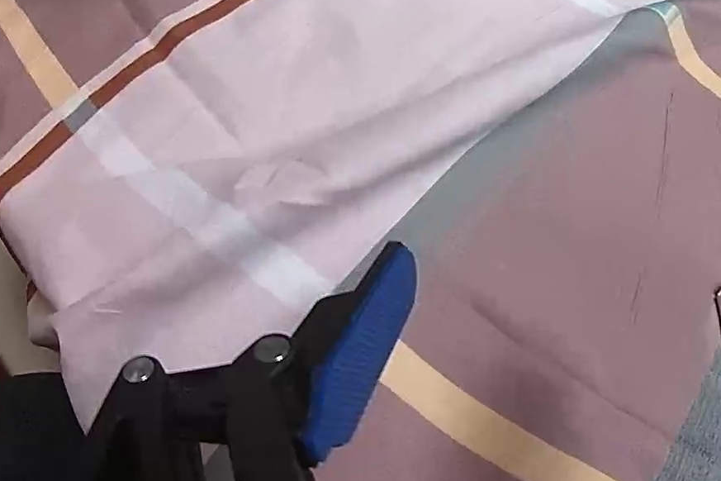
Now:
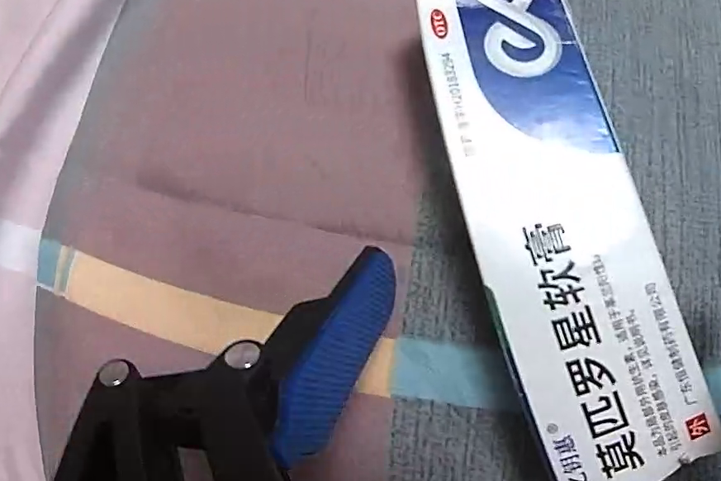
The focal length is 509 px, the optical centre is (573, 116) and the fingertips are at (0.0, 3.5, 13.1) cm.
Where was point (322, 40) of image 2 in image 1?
[652, 277]
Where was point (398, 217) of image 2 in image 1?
[671, 418]
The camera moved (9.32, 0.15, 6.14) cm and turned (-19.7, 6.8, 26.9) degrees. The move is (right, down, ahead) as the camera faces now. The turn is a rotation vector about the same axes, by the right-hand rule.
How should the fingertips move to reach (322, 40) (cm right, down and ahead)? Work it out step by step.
Same point in image 1: (652, 277)
Lens distortion: too large to triangulate
Depth by eye: about 13.9 cm
Right of the camera: about -7.6 cm
Down from the camera: about -2.3 cm
From the fingertips = (right, down, depth) - fingertips = (-7.6, -2.3, 13.9) - (0.0, 3.5, 13.1) = (-7.6, -5.8, 0.8) cm
Between the fingers? no
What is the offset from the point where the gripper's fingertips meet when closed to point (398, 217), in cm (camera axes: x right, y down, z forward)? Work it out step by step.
Same point in image 1: (671, 418)
Lens distortion: too large to triangulate
Depth by eye: about 12.4 cm
Right of the camera: about -4.5 cm
Down from the camera: about 2.6 cm
From the fingertips = (right, down, depth) - fingertips = (-4.5, 2.6, 12.4) - (0.0, 3.5, 13.1) = (-4.5, -0.9, -0.7) cm
Between the fingers? maybe
